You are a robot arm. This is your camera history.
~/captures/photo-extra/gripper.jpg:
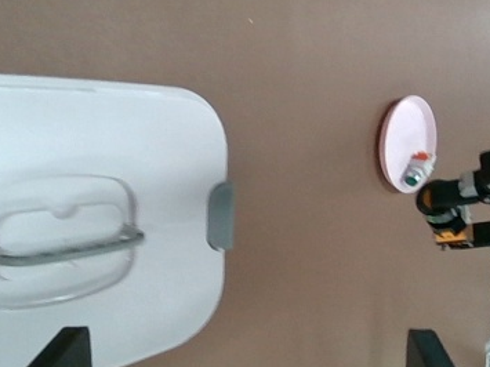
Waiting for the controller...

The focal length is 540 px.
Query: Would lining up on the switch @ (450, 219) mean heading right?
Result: Yes
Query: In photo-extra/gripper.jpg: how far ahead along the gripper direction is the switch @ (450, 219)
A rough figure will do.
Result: I'd say 31 cm.
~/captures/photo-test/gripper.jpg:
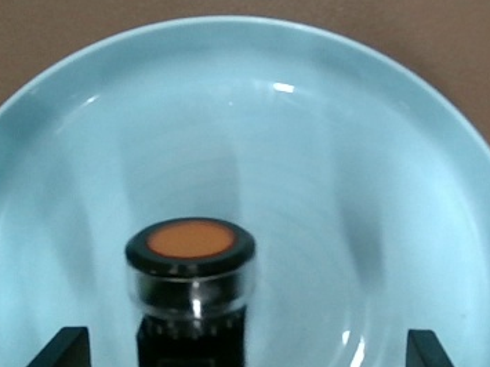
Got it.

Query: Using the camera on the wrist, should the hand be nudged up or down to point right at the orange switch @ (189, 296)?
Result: Move the hand up.
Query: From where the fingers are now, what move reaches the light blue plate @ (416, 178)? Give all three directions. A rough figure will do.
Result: Roughly 5 cm right, 5 cm up and 1 cm forward.
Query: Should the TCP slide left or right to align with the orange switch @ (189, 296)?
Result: Left, no doubt.
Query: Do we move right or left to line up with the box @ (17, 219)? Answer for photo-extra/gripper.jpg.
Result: My answer: left.
